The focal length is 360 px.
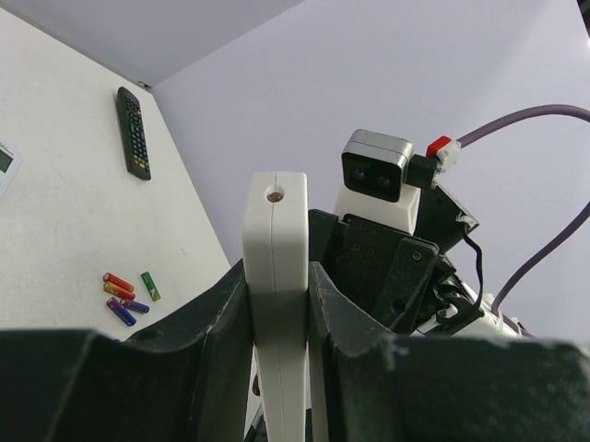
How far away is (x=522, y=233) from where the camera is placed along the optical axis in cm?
75.6

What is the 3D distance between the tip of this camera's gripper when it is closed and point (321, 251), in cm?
9.8

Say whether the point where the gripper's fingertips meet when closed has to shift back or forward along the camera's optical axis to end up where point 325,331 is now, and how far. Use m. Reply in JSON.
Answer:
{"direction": "back", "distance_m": 0.072}

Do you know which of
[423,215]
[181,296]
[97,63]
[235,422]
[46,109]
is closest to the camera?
[235,422]

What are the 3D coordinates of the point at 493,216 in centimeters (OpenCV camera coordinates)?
(42.5, -1.8, 76.3)

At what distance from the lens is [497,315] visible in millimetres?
397

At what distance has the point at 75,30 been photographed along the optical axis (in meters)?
0.627

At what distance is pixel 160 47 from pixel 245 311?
81.5 centimetres

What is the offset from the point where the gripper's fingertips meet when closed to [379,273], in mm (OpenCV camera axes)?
(63, 15, 95)

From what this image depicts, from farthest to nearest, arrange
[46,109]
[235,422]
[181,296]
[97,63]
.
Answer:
[97,63] > [181,296] > [46,109] > [235,422]

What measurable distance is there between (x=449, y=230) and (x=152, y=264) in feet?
1.398

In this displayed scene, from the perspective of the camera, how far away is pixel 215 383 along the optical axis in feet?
0.241

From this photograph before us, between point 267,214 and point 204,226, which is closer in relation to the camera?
point 267,214

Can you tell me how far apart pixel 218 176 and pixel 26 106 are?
45.2 centimetres

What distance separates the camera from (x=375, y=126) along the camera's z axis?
80.1 cm

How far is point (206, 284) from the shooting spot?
68.1cm

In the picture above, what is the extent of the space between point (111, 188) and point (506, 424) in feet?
1.913

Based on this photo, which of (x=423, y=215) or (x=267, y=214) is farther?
(x=423, y=215)

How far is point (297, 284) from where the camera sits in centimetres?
11.2

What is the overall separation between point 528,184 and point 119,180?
0.787m

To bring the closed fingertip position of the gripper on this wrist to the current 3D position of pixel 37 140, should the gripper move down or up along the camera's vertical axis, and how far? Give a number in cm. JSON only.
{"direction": "up", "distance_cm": 12.0}

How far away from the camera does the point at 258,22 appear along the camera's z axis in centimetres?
82.6

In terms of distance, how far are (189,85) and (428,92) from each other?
0.553m

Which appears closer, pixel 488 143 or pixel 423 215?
pixel 423 215

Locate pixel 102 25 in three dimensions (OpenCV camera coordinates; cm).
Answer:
(-34.1, -35.8, 64.2)

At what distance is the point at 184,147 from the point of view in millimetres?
877

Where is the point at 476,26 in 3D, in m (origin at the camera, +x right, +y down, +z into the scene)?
(0.388, -0.423, 0.760)
